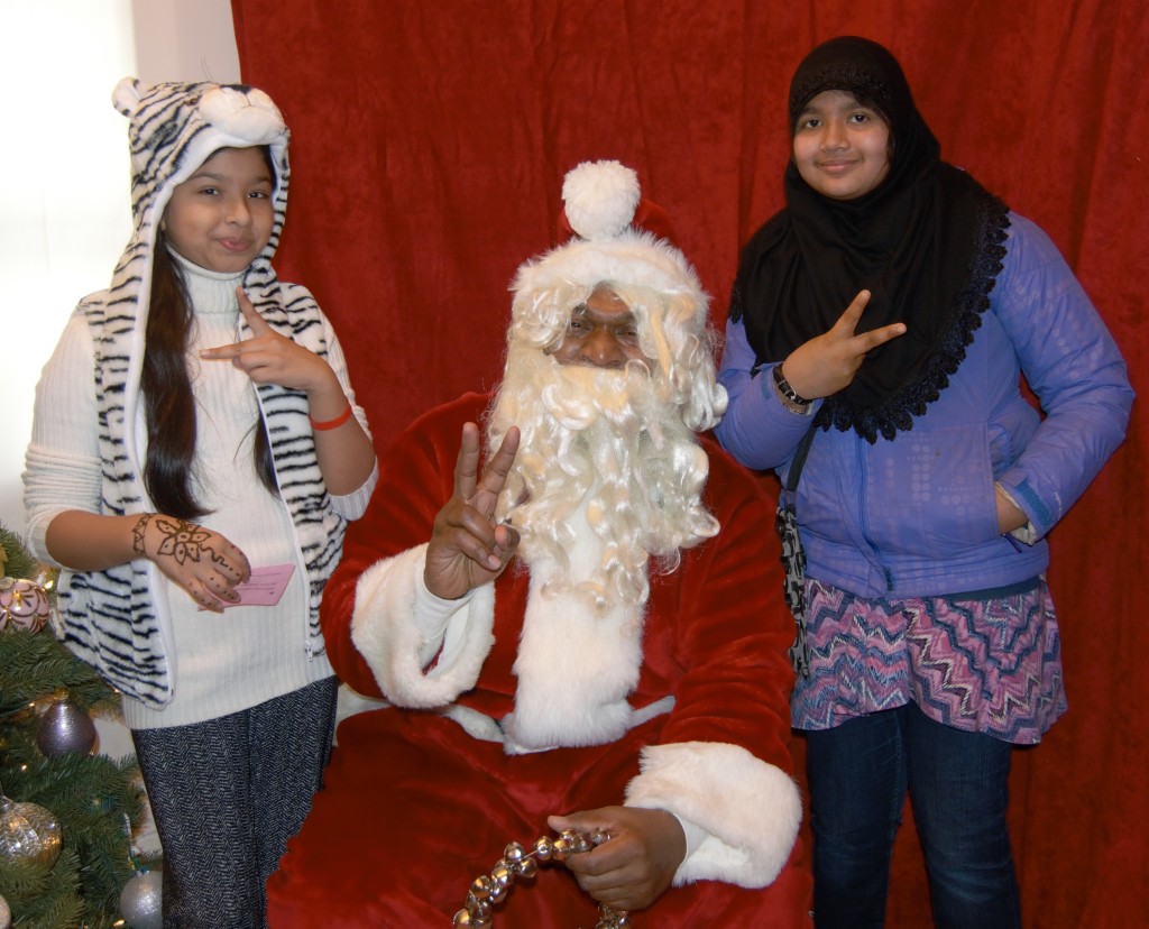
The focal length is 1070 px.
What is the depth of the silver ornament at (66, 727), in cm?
231.4
